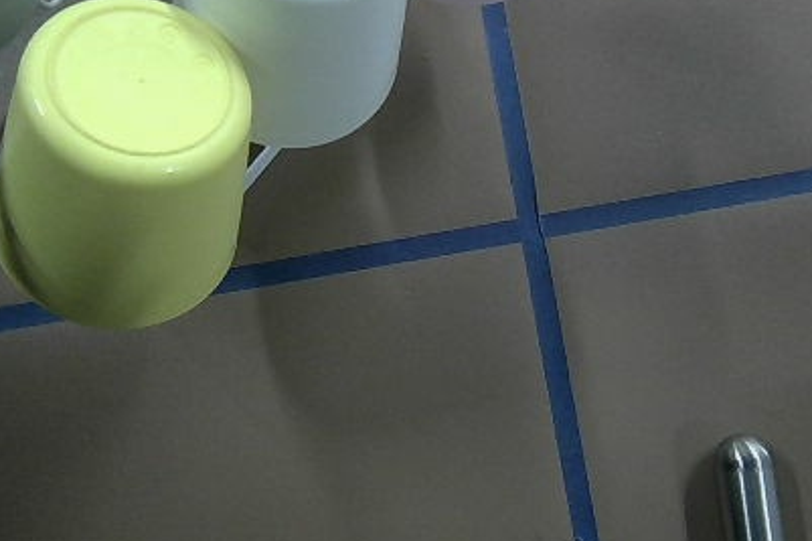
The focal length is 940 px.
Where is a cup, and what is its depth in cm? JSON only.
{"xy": [126, 144], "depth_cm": 23.1}
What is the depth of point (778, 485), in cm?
38.6
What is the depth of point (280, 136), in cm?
29.5
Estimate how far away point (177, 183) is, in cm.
23.7
